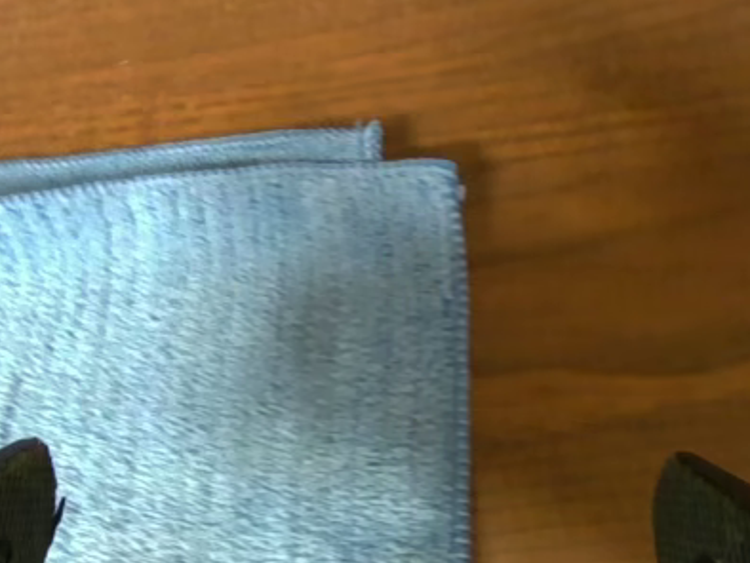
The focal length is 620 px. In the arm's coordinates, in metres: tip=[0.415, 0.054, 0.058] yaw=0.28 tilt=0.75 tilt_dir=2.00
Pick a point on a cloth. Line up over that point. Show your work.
Cloth: at (176, 309)
Spot straight below the gripper: (386, 487)
Error right in the image ~ -0.060 m
Error up in the image ~ 0.048 m
Image right, in the arm's axes = (cos(yaw), sin(yaw)) = (cos(0.28), sin(0.28)) = (0.961, 0.276)
Image up, in the arm's axes = (-sin(yaw), cos(yaw)) = (-0.276, 0.961)
Move = error right * image right + error up * image up = -0.060 * (0.961, 0.276) + 0.048 * (-0.276, 0.961) = (-0.071, 0.030) m
New position = tip + move = (0.415, 0.054) + (-0.071, 0.030) = (0.344, 0.084) m
Distance to move = sqrt((-0.071)**2 + 0.030**2) = 0.077 m
Lined up before the move (within 0.02 m)? 0.077 >= 0.02, so no
